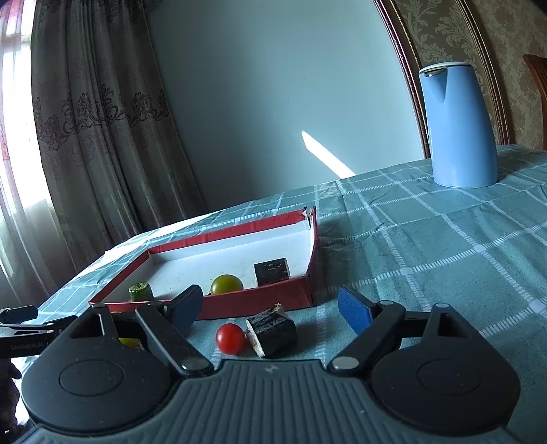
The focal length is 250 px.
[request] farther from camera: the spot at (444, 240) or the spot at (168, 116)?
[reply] The spot at (168, 116)
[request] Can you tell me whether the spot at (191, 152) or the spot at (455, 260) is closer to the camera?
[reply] The spot at (455, 260)
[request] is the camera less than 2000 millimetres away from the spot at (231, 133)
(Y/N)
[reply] Y
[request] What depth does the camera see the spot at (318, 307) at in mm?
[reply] 218 millimetres
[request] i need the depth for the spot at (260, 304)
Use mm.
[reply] 226 millimetres
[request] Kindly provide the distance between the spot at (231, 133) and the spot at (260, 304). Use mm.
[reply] 1148 millimetres
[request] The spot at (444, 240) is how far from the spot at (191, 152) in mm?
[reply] 1358 millimetres
